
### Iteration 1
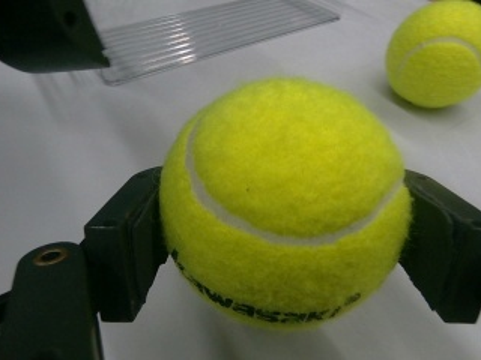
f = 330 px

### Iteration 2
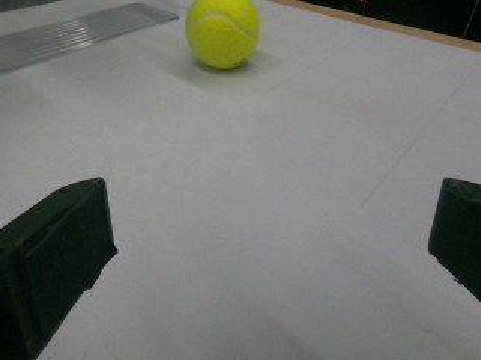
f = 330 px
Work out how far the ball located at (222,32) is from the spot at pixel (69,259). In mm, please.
The actual distance between the ball located at (222,32) and the spot at pixel (69,259) is close to 239 mm.

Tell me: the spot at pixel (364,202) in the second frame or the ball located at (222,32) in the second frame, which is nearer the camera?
Of the spot at pixel (364,202) in the second frame and the ball located at (222,32) in the second frame, the one in front from the camera's view is the spot at pixel (364,202) in the second frame.

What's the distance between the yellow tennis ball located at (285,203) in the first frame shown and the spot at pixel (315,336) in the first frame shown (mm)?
The actual distance between the yellow tennis ball located at (285,203) in the first frame shown and the spot at pixel (315,336) in the first frame shown is close to 90 mm.

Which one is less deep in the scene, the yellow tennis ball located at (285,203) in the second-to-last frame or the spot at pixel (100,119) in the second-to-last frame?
Of the yellow tennis ball located at (285,203) in the second-to-last frame and the spot at pixel (100,119) in the second-to-last frame, the lower depth value goes to the yellow tennis ball located at (285,203) in the second-to-last frame.

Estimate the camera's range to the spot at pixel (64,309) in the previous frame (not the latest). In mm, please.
The spot at pixel (64,309) in the previous frame (not the latest) lies at roughly 50 mm from the camera.

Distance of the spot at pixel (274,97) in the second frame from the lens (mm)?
The camera depth at the spot at pixel (274,97) in the second frame is 267 mm.

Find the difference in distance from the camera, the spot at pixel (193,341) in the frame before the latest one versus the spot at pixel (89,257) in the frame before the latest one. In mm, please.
From the viewpoint, the spot at pixel (193,341) in the frame before the latest one is farther than the spot at pixel (89,257) in the frame before the latest one by approximately 56 mm.

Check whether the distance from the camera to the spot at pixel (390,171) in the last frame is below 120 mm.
no

